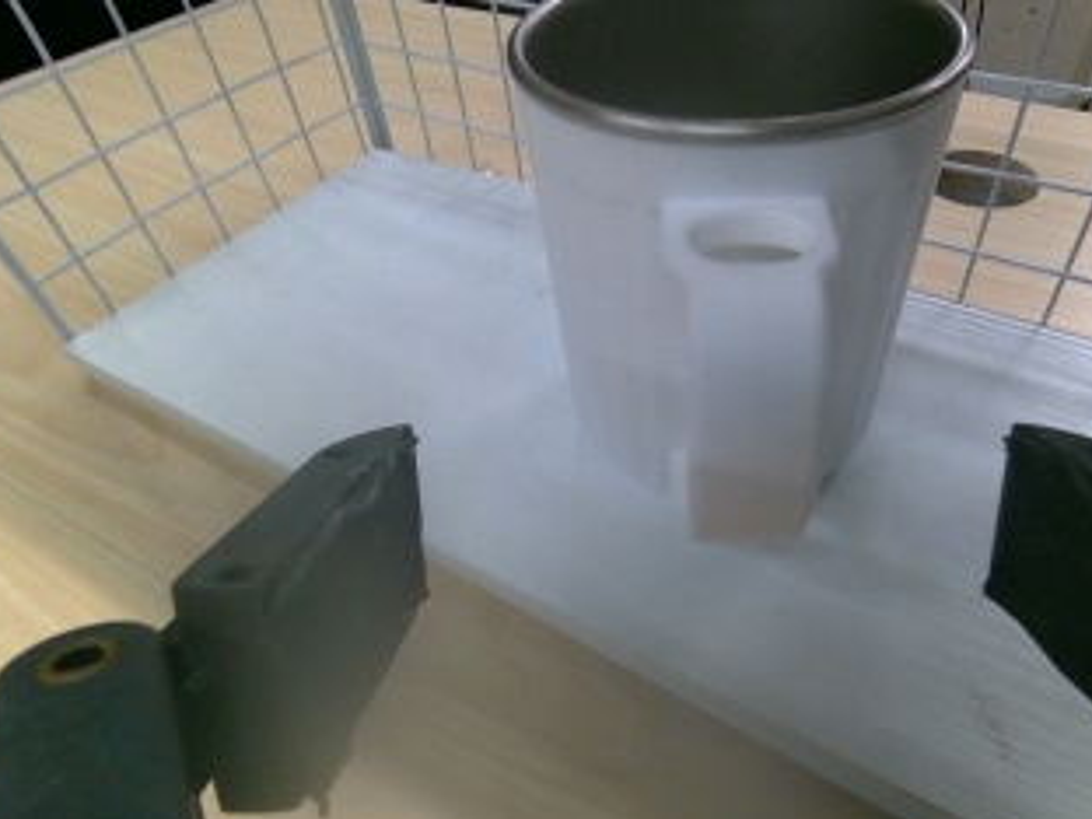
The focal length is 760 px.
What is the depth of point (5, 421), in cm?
25.4
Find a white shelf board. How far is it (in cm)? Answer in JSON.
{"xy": [365, 320], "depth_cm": 25.3}
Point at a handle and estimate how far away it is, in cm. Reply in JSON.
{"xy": [750, 246], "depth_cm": 12.3}
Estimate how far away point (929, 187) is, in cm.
14.8
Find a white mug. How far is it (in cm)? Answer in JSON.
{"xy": [708, 323], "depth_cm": 11.0}
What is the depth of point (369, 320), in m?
0.253
